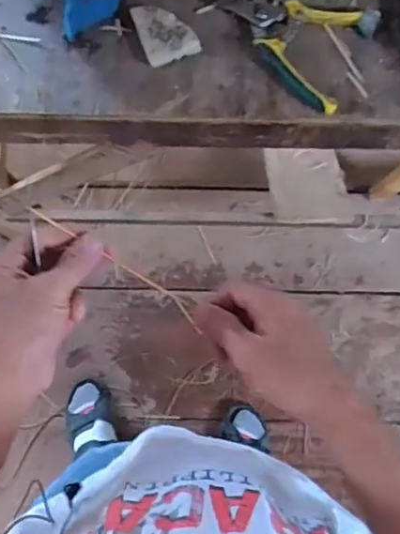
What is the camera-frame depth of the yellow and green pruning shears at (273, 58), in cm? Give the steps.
Edge pixels: (226, 11), (379, 11)
Real size across the view: about 17.8 cm
Apparent size = 379 - 226 = 153 px
Focal length: about 540 px
Distance from the camera = focal length * real size / apparent size = 540 * 17.8 / 153 = 62.8 cm
